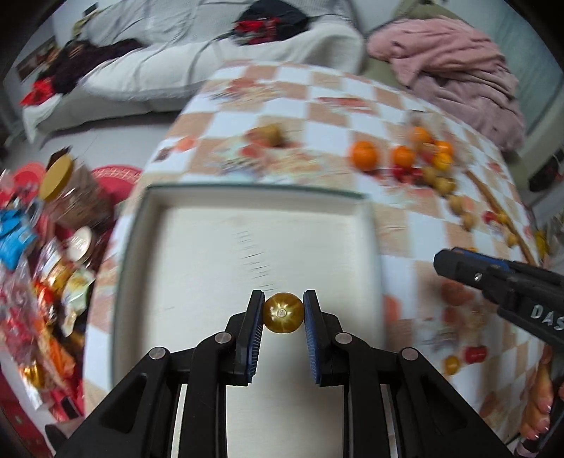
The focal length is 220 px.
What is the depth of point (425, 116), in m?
0.271
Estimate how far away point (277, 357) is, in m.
0.155
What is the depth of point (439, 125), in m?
0.335
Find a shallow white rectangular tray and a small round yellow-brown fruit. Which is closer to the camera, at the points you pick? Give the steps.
Shallow white rectangular tray: pixel (202, 245), depth ≈ 18.8 cm
Small round yellow-brown fruit: pixel (282, 310), depth ≈ 10.9 cm
Compare the depths: 10.9 < 18.8
Closer: small round yellow-brown fruit
